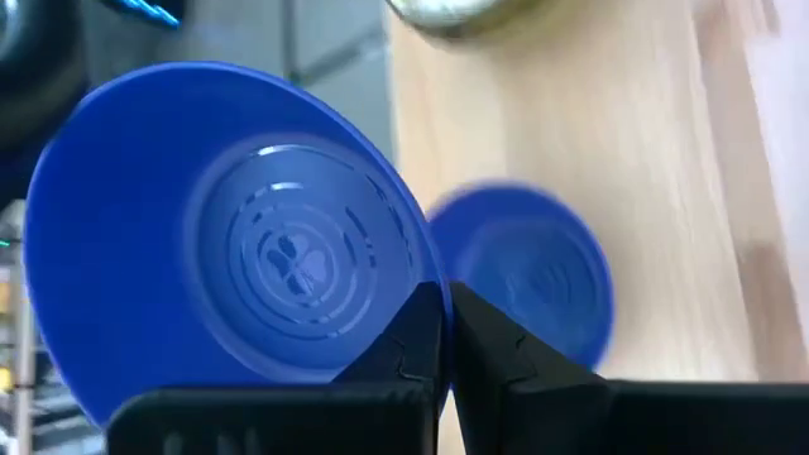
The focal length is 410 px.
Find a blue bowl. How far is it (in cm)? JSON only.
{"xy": [551, 250], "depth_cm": 23.4}
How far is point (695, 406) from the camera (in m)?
0.036
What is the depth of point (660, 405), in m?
0.036
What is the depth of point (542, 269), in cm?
23.8
